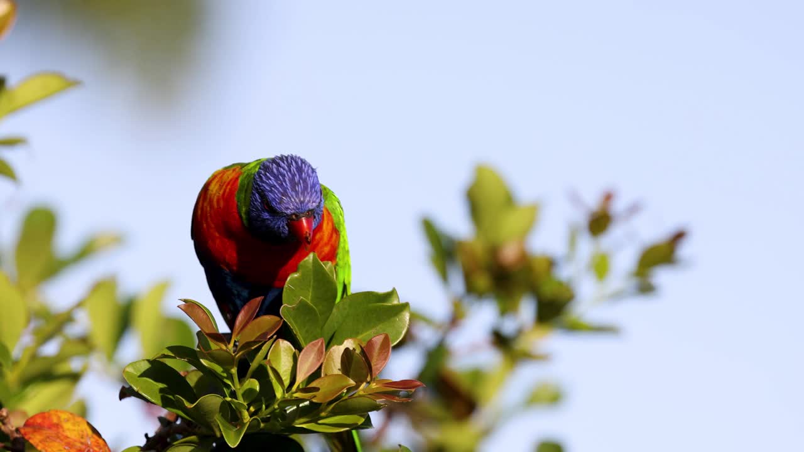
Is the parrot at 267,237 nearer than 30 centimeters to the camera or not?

no

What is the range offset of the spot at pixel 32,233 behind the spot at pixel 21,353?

7.3 centimeters

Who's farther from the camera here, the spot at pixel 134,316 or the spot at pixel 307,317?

the spot at pixel 134,316

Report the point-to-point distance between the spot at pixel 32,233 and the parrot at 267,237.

11.4 centimeters

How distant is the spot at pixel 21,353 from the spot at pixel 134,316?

8.1 centimeters

